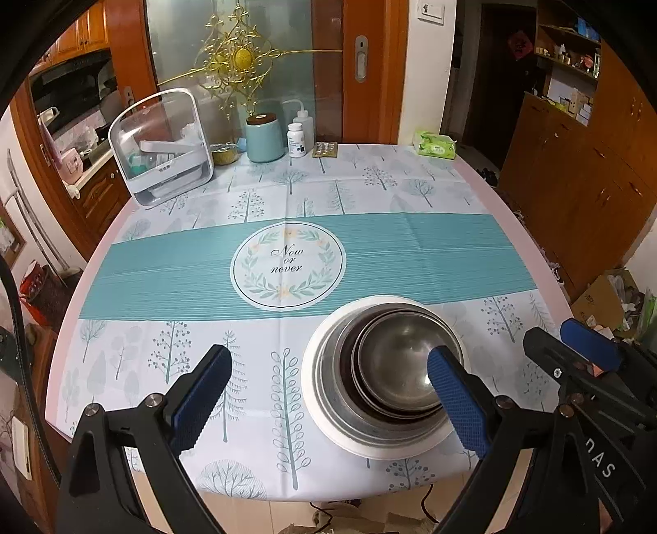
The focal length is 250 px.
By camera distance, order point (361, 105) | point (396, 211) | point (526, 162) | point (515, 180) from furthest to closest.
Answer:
1. point (515, 180)
2. point (526, 162)
3. point (361, 105)
4. point (396, 211)

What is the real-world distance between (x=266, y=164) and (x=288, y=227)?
1.025 ft

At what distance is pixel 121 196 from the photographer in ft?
4.04

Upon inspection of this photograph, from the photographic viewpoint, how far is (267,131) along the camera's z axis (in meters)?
0.60

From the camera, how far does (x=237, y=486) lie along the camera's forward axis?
0.717ft

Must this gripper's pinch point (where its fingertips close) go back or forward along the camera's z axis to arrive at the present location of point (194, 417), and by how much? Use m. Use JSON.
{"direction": "back", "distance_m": 0.058}

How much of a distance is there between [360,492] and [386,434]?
3.52 inches

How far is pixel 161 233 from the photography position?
50.1 cm

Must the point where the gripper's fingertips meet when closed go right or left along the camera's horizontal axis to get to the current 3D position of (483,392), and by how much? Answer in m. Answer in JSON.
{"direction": "right", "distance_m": 0.058}

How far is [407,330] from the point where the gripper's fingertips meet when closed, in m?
0.16

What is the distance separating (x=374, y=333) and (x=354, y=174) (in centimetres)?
49.0

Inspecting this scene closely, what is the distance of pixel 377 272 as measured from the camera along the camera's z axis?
0.42 meters

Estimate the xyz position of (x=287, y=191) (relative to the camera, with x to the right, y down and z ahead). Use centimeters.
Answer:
(-9.5, -20.7, 57.1)

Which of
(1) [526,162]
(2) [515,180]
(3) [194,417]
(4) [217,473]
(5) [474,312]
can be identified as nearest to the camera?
(3) [194,417]

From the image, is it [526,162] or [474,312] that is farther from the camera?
[526,162]

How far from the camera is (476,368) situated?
0.31 metres

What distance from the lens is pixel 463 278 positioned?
1.340 ft

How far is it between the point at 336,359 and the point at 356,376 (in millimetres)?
35

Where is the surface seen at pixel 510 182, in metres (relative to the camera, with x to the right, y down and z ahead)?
(1.620, -0.852, 1.679)

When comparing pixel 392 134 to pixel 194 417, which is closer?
pixel 194 417

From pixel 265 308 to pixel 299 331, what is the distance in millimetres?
67

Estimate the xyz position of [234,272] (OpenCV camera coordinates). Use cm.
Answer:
(-16.4, -1.2, 42.5)

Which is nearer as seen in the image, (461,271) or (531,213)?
(461,271)

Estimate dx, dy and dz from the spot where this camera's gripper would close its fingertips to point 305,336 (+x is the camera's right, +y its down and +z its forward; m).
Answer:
(-0.031, 0.047, 0.221)

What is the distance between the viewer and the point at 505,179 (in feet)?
5.68

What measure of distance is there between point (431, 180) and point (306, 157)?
0.36 m

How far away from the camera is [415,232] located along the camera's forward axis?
481 millimetres
